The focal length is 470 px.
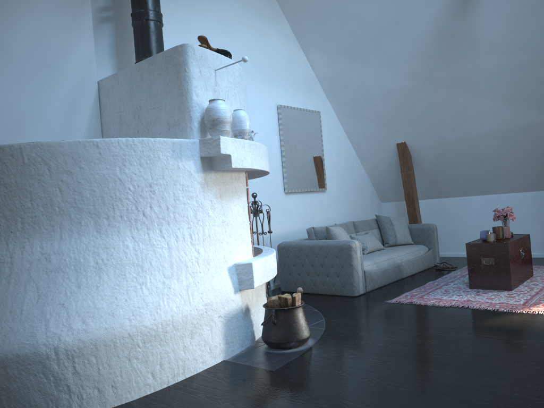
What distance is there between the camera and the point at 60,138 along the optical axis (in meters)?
3.90

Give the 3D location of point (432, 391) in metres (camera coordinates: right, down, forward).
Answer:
(0.86, 1.01, 2.53)

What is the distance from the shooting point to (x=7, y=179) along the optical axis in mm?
2937

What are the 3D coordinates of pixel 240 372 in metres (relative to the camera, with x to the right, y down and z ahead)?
(-0.20, 1.10, 3.08)

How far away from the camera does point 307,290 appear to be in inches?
217

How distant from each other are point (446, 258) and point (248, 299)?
15.4 feet

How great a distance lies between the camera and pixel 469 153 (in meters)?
6.82

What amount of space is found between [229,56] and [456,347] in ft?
9.23

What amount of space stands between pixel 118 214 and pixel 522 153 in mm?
5610

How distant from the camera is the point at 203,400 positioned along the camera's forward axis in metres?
2.68

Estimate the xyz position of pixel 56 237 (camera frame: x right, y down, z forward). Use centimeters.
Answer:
(-134, 21, 292)

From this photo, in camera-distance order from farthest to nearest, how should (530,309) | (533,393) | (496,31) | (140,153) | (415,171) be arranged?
1. (415,171)
2. (496,31)
3. (530,309)
4. (140,153)
5. (533,393)

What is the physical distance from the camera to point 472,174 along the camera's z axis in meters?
7.05

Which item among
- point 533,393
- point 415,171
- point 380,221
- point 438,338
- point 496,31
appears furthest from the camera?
point 415,171

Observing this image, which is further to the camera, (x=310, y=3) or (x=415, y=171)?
(x=415, y=171)

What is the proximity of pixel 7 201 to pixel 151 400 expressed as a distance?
1514 mm

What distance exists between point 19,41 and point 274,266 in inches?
107

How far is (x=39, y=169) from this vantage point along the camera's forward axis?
294cm

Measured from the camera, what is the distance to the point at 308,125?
6.80m

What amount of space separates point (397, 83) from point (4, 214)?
525cm

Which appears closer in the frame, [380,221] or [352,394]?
[352,394]

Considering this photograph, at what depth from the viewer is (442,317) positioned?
3.99 metres
